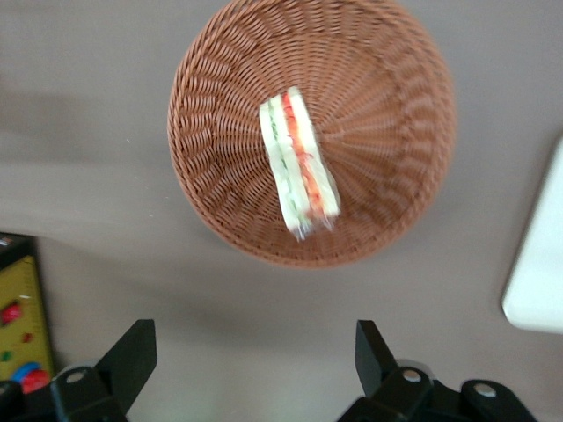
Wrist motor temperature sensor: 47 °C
**Question:** Does the spot at [442, 140] appear closer to the camera than the spot at [383, 184] in this picture? True or false?
**Answer:** True.

**Question:** camera to the basket located at [386, 105] distance pls
Answer in centimeters. No need to be exact.
**Answer:** 38 cm.

**Question:** Is the sandwich located at [297, 164] less than 60 cm away from where the picture was taken? True or false?
**Answer:** True.

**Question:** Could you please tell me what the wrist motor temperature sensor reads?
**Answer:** The wrist motor temperature sensor reads 47 °C.

**Question:** How far is the basket located at [386, 105] from the sandwich located at [297, 164] in centimeters? No need to be exact.
**Answer:** 14 cm.

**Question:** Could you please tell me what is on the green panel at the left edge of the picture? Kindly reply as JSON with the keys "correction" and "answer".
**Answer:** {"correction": "The panel at the left edge is yellow, not green.", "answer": "It has red, green and blue parts on it."}

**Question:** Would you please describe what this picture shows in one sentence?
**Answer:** A wrapped item that looks like a sandwich lies in a round wicker basket on a grey surface, with part of a yellow panel at the left, a white object at the right and two black gripper fingers at the bottom.

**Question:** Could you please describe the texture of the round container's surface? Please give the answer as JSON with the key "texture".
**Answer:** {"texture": "woven"}

